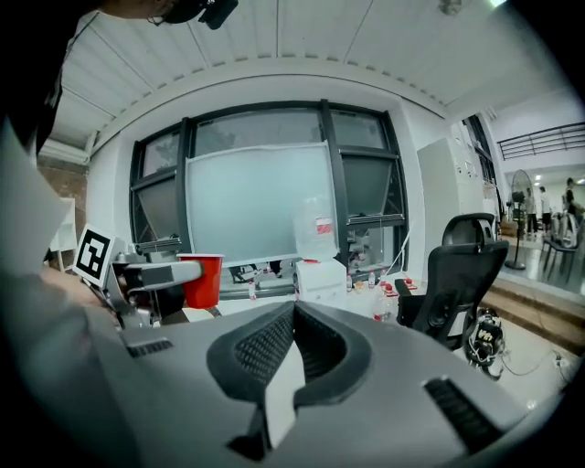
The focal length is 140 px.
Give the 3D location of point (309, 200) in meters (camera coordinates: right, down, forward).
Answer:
(0.086, -0.199, 0.832)

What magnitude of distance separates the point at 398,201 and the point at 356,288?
47.90 inches

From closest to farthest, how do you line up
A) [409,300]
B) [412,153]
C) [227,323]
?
[227,323] < [409,300] < [412,153]

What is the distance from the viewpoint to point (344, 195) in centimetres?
138.7

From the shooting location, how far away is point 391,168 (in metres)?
1.501

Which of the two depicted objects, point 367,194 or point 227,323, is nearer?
point 227,323

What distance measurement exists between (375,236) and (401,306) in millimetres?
1216

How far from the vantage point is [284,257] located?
1469 millimetres

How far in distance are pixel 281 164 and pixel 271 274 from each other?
1252mm

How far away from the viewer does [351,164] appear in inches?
57.01

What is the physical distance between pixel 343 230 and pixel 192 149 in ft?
6.585

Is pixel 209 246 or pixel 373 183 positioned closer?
pixel 209 246

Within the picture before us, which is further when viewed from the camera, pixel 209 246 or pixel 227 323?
pixel 209 246

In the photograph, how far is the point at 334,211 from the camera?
147.5 cm

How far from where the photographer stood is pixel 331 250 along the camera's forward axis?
0.893 metres

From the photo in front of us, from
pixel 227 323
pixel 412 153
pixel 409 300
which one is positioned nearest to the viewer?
pixel 227 323

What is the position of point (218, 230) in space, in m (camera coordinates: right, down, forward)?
(-0.834, -0.025, 1.381)

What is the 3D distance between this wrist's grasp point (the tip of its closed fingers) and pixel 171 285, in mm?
141

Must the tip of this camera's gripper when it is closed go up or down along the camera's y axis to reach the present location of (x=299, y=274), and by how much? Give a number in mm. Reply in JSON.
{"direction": "down", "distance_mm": 228}

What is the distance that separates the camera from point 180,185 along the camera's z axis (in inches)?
47.18

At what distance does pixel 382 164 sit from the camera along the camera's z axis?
4.870ft

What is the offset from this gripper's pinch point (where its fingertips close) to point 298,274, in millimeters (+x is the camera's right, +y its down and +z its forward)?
(30, 248, 871)

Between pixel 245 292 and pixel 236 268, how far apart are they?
30.6 cm

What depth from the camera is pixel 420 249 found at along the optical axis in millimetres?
1285

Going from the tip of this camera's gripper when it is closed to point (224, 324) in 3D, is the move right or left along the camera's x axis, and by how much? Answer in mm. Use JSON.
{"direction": "left", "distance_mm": 31}

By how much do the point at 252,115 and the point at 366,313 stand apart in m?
2.542

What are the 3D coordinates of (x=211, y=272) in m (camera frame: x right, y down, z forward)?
(-0.117, 0.056, 0.173)
